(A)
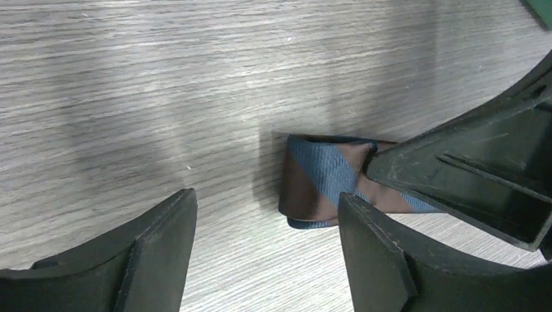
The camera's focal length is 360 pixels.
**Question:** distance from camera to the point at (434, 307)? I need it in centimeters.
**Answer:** The distance from the camera to the point at (434, 307) is 6.3 cm.

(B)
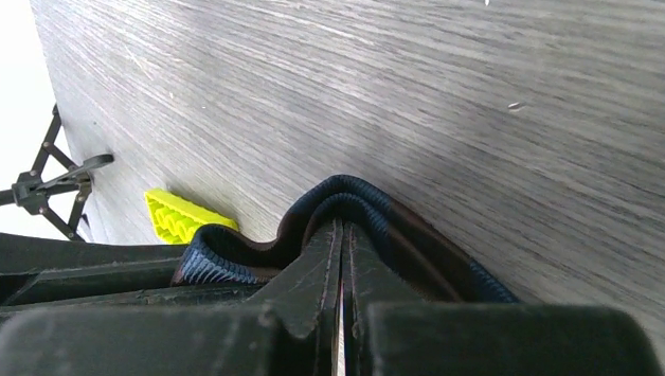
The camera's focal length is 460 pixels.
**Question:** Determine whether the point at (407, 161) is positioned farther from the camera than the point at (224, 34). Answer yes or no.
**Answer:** No.

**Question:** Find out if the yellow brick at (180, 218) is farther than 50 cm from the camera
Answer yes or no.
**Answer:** No.

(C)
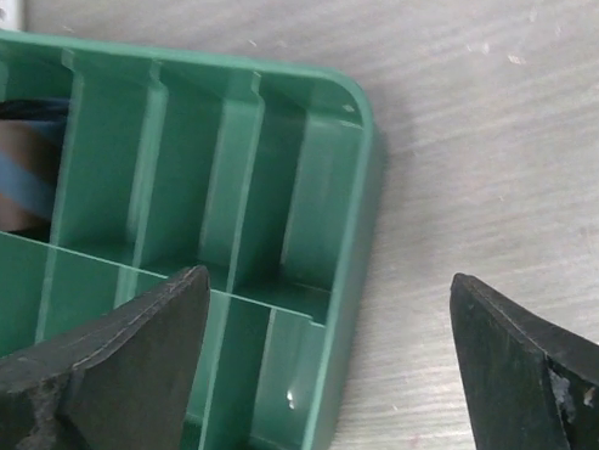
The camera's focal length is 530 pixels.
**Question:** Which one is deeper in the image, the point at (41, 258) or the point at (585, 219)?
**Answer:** Given the point at (585, 219) and the point at (41, 258), the farther one from the lens is the point at (41, 258).

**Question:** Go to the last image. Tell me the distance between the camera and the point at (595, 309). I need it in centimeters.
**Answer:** The distance between the lens and the point at (595, 309) is 27.5 cm.

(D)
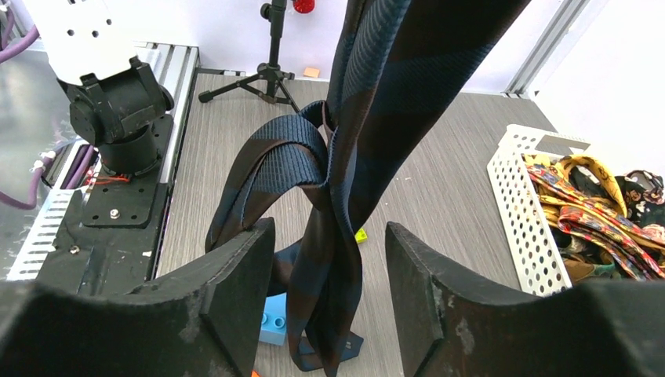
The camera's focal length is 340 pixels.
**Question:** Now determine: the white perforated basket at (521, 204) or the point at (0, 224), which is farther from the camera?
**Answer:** Comparing how far the white perforated basket at (521, 204) and the point at (0, 224) are from the camera, the farther is the white perforated basket at (521, 204).

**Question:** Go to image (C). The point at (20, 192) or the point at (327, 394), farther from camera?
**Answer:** Between the point at (20, 192) and the point at (327, 394), the more distant from the lens is the point at (20, 192).

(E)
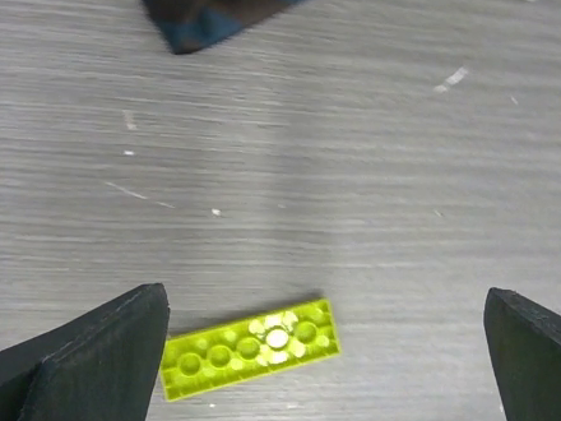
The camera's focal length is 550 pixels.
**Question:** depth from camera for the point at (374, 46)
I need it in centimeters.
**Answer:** The estimated depth of the point at (374, 46) from the camera is 32.2 cm.

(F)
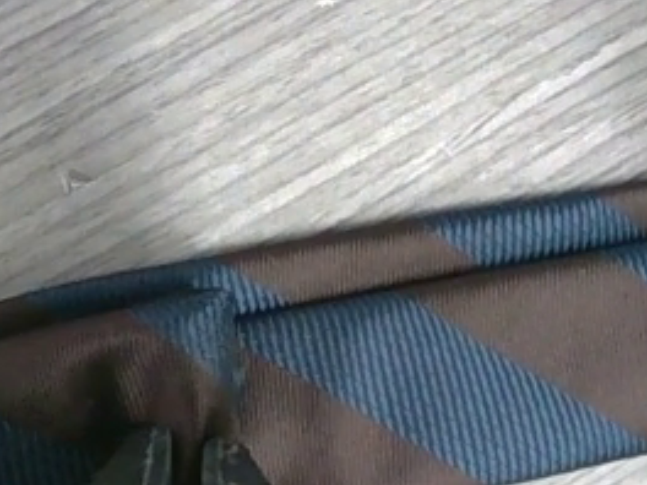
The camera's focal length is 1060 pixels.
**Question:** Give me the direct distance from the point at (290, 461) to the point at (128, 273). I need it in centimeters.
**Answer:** The real-world distance between the point at (290, 461) and the point at (128, 273) is approximately 3.8 cm.

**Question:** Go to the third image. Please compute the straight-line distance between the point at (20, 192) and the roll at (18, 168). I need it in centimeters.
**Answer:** The Euclidean distance from the point at (20, 192) to the roll at (18, 168) measures 1.5 cm.

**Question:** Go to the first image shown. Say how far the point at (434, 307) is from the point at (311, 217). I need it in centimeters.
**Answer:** The segment joining the point at (434, 307) and the point at (311, 217) has a length of 10.2 cm.

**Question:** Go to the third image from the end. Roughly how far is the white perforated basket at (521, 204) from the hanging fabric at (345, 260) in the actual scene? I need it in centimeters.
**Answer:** In the real scene, the white perforated basket at (521, 204) and the hanging fabric at (345, 260) are separated by 39.9 cm, point to point.

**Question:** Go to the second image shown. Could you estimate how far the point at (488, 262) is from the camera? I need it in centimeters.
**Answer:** The image puts the point at (488, 262) at a depth of 12.4 cm.

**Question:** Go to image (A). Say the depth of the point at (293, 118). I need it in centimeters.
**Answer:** The distance between the lens and the point at (293, 118) is 18.2 cm.

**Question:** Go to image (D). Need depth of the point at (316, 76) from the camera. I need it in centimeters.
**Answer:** The camera is separated from the point at (316, 76) by 70.8 cm.

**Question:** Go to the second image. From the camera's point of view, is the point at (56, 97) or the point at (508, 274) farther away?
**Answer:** Of the point at (508, 274) and the point at (56, 97), the camera is farther from the point at (56, 97).

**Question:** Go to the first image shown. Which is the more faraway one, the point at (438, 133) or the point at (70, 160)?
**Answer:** Seen from the camera, of the point at (438, 133) and the point at (70, 160) the further one is the point at (438, 133).

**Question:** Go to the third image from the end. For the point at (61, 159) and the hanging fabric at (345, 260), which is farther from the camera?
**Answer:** Looking at the point at (61, 159) and the hanging fabric at (345, 260), the one further back is the point at (61, 159).

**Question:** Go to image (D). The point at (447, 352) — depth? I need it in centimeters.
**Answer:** The point at (447, 352) appears at a camera distance of 6.4 cm.

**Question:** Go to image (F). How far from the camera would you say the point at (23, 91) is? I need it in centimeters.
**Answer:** The point at (23, 91) lies at roughly 15.2 cm from the camera.

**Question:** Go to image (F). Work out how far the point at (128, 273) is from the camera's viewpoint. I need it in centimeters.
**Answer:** From the lens, the point at (128, 273) is about 15.9 cm away.

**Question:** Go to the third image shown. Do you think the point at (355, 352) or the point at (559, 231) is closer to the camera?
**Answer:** Checking the point at (355, 352) against the point at (559, 231), the one with less depth is the point at (559, 231).

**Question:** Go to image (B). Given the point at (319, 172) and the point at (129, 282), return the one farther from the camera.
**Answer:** Of the two, the point at (319, 172) and the point at (129, 282), the farther is the point at (319, 172).

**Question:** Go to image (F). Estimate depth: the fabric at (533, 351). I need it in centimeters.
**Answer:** The distance from the camera to the fabric at (533, 351) comes out to 16.5 cm.

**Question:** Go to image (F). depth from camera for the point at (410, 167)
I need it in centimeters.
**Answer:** The camera is separated from the point at (410, 167) by 17.0 cm.

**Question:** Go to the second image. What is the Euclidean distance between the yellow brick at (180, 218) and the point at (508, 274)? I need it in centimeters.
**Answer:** The direct distance between the yellow brick at (180, 218) and the point at (508, 274) works out to 19.8 cm.

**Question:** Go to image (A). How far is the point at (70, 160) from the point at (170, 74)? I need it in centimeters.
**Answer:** The direct distance between the point at (70, 160) and the point at (170, 74) works out to 5.2 cm.

